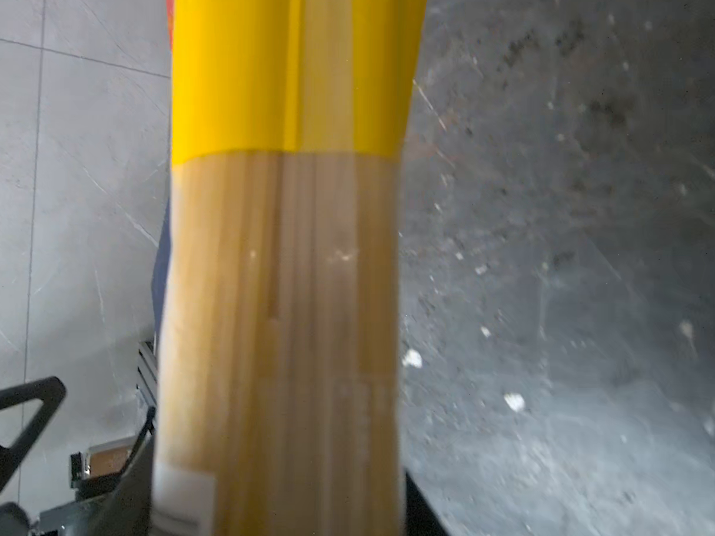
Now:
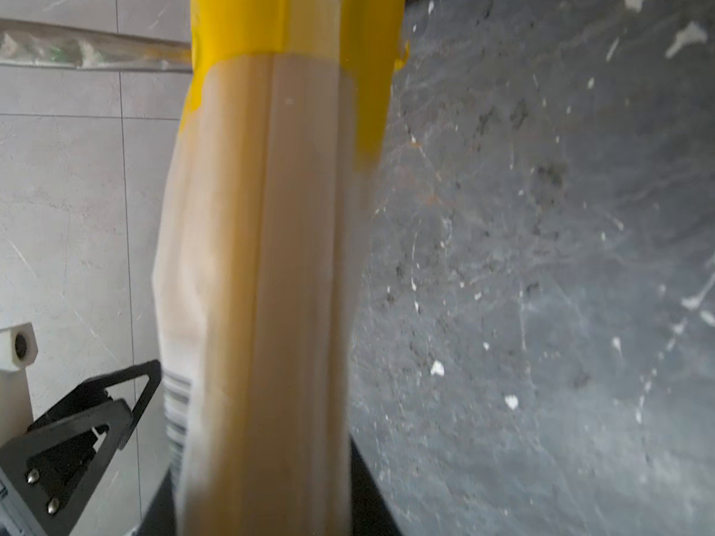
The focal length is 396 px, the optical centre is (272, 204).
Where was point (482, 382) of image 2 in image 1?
[474, 376]
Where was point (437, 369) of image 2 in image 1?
[412, 359]
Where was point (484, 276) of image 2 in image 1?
[492, 245]
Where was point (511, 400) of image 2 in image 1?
[514, 400]
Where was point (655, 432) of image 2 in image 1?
out of view
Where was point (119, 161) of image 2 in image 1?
[33, 100]
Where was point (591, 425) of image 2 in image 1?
[632, 435]
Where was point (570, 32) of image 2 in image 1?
out of view
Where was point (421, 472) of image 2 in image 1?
hidden
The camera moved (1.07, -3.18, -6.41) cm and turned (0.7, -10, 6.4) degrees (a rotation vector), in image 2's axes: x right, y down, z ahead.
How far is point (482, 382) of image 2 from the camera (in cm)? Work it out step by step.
Match in image 1: (474, 376)
Lens distortion: small, but non-square pixels can throw off triangulation
Estimated depth ≈ 22.6 cm
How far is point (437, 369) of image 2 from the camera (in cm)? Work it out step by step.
Match in image 1: (412, 359)
Lens distortion: small, but non-square pixels can throw off triangulation
Estimated depth ≈ 25.8 cm
